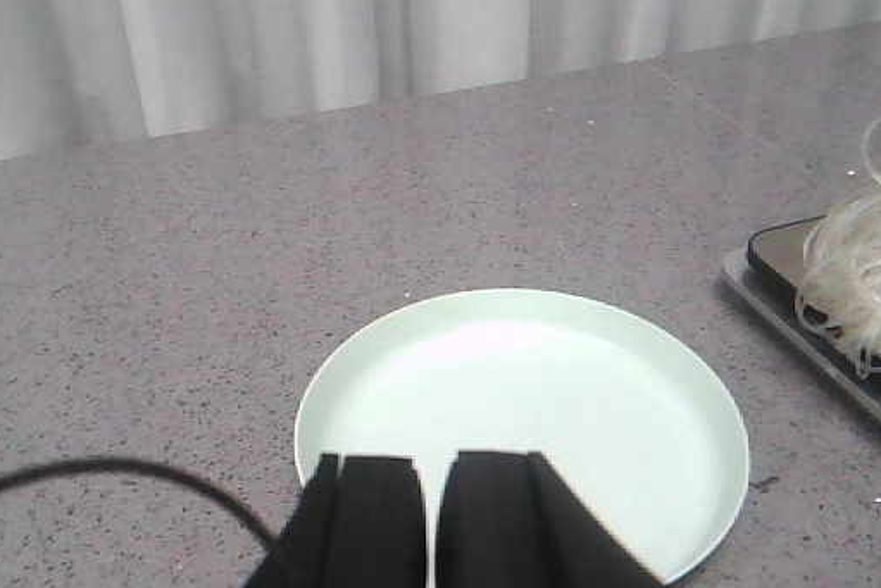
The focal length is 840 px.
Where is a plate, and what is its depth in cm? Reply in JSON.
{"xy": [556, 373], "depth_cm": 39.6}
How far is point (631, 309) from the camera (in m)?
0.439
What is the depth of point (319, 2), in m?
0.612
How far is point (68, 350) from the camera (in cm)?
42.4
